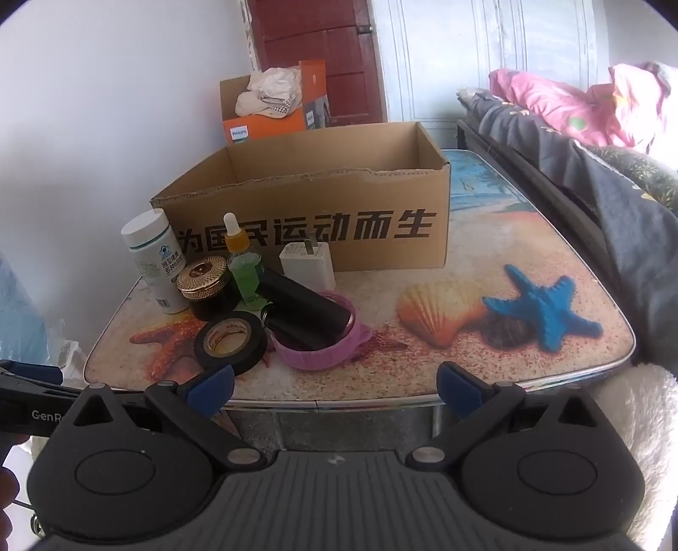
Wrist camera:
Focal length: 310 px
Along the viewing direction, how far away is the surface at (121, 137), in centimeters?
79.9 centimeters.

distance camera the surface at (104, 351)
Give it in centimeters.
28.4 centimeters.

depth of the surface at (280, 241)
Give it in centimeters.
30.7 centimeters.

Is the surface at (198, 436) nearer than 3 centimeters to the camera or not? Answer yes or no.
No.

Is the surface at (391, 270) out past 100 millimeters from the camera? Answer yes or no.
Yes.

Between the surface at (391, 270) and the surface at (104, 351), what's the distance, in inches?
13.1 inches.

